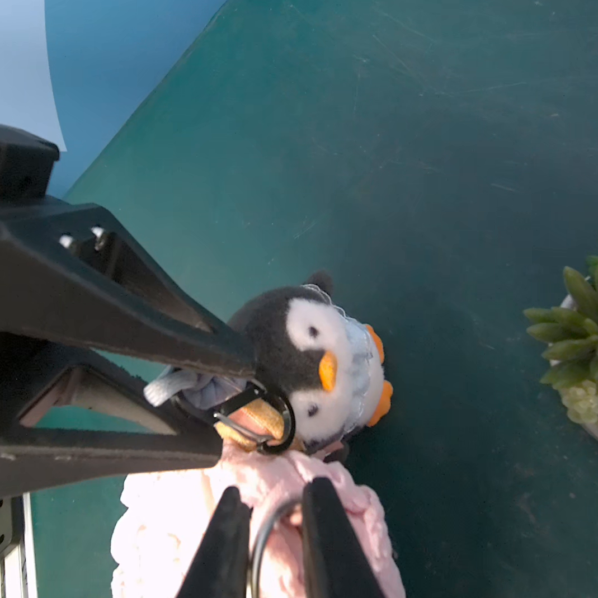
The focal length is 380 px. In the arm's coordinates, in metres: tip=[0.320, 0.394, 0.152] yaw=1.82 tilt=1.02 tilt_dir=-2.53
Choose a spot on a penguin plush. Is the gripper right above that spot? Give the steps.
Penguin plush: at (320, 353)
Going straight down, the gripper lands at: (263, 513)
Offset right in the picture ≈ 0.001 m
Offset up in the picture ≈ 0.052 m
Picture right, in the arm's axes = (cos(yaw), sin(yaw)) = (cos(1.82), sin(1.82)) = (-0.247, 0.969)
Picture up, in the arm's axes = (-sin(yaw), cos(yaw)) = (-0.969, -0.247)
Move = offset right · picture right + offset up · picture up = 0.001 · (-0.247, 0.969) + 0.052 · (-0.969, -0.247) = (-0.051, -0.012) m
Target = tip + move = (0.320, 0.394) + (-0.051, -0.012) = (0.269, 0.382) m
Distance to move = √((-0.051)² + (-0.012)²) = 0.052 m
Lined up (within 0.02 m)? 0.052 ≥ 0.02, so no
